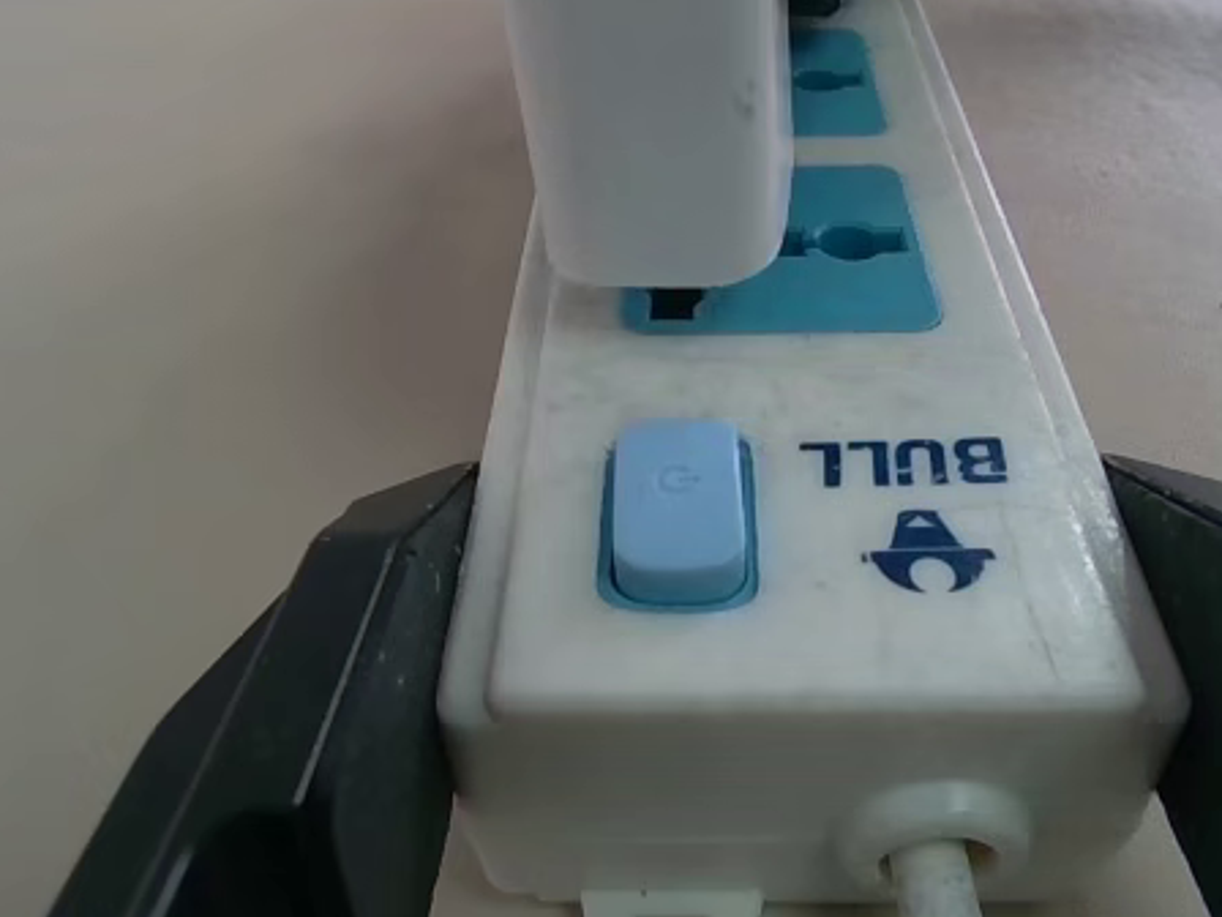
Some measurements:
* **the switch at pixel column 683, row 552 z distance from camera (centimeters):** 8.5
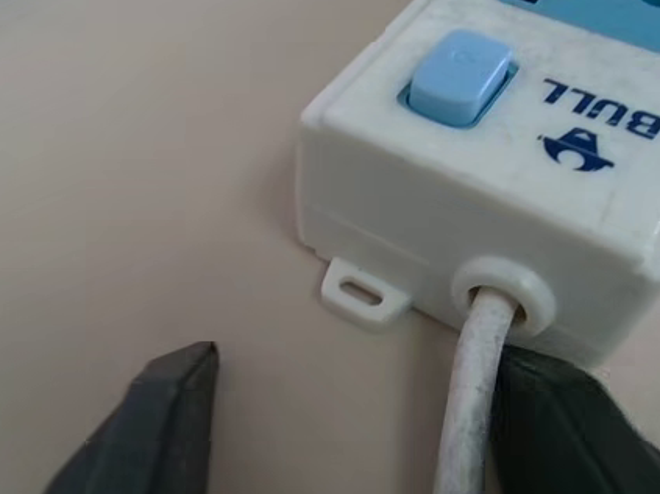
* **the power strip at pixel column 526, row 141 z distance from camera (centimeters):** 9.1
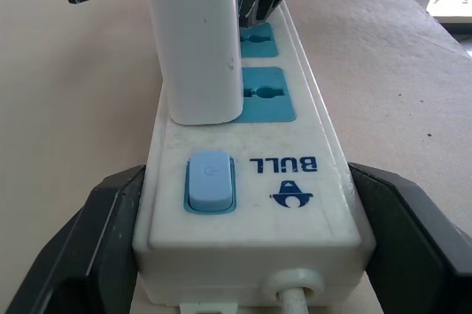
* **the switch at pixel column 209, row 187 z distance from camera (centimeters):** 8.6
